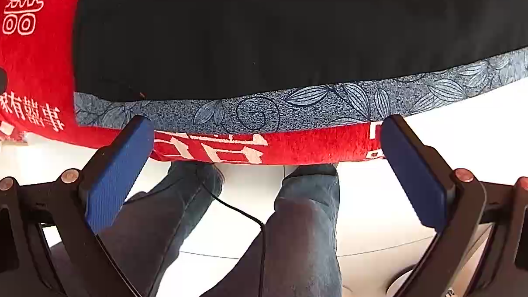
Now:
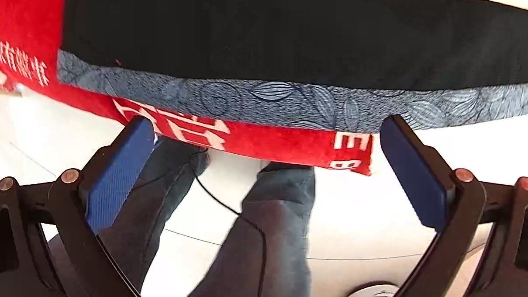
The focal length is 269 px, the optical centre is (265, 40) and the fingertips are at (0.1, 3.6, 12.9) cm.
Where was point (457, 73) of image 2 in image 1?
[466, 49]
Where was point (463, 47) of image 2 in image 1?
[467, 25]
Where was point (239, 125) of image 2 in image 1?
[278, 135]
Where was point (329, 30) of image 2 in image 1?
[350, 30]
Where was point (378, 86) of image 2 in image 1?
[402, 74]
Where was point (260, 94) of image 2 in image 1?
[296, 101]
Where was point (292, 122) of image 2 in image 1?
[330, 122]
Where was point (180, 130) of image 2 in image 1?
[215, 151]
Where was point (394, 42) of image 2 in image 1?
[408, 32]
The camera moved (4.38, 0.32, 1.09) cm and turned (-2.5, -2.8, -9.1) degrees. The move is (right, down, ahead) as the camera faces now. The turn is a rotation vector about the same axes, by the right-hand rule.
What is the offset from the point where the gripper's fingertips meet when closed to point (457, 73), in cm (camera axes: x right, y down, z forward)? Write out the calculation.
In image 1: (466, 49)
Lens distortion: too large to triangulate
Depth ≈ 24.1 cm
Right of the camera ≈ 21.2 cm
Down from the camera ≈ 3.6 cm
Offset = (right, down, depth) − fingertips = (21.2, 3.6, 24.1) − (0.1, 3.6, 12.9) = (21.1, 0.0, 11.2) cm
Between the fingers? no
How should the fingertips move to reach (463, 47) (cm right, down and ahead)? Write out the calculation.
In image 1: (467, 25)
Lens distortion: too large to triangulate
Depth ≈ 24.0 cm
Right of the camera ≈ 22.0 cm
Down from the camera ≈ 0.8 cm
Offset = (right, down, depth) − fingertips = (22.0, 0.8, 24.0) − (0.1, 3.6, 12.9) = (21.9, -2.8, 11.1) cm
Between the fingers? no
